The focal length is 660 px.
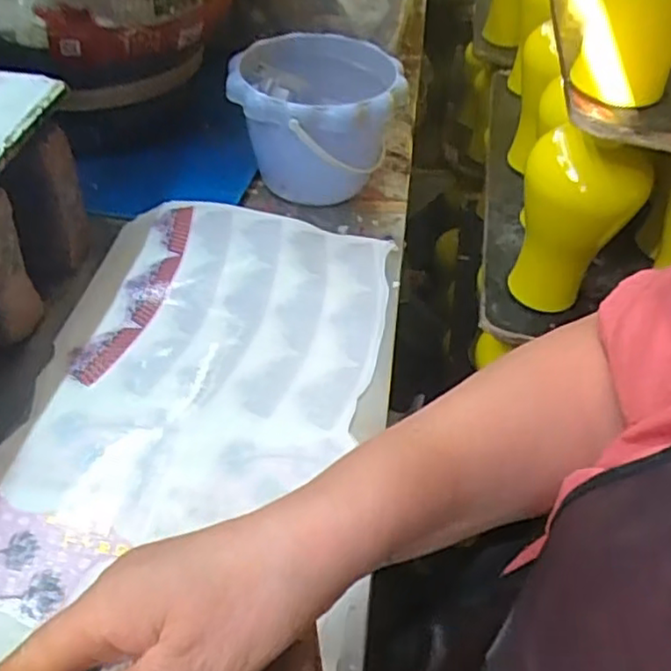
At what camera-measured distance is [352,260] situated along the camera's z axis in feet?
1.913

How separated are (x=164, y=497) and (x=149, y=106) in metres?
0.466

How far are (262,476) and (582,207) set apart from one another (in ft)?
1.140

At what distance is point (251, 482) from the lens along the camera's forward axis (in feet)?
1.387

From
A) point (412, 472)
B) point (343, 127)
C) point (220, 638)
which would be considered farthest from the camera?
point (343, 127)

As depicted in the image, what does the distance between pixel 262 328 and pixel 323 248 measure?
0.110 metres

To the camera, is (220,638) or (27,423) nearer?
(220,638)

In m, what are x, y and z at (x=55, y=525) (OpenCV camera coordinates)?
(-0.166, 0.113, 0.391)

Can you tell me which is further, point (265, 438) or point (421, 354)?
point (421, 354)

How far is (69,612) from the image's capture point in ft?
0.820

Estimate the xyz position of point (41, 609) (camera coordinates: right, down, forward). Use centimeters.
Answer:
(-16.0, 14.9, 36.0)

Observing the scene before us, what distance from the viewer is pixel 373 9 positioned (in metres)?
0.807

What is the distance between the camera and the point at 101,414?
1.471 ft

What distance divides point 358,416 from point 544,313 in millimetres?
289

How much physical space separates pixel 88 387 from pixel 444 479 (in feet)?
0.935

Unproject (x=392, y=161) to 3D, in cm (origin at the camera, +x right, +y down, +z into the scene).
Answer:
(6.1, -18.8, 71.4)

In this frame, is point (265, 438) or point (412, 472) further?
point (265, 438)

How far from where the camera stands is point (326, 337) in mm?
517

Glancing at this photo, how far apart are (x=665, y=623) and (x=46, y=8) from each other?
1.796 ft

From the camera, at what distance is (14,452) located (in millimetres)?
427

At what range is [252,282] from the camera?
1.797 feet

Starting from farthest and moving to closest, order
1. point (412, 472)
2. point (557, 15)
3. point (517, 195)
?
point (517, 195) → point (557, 15) → point (412, 472)

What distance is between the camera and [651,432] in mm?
295
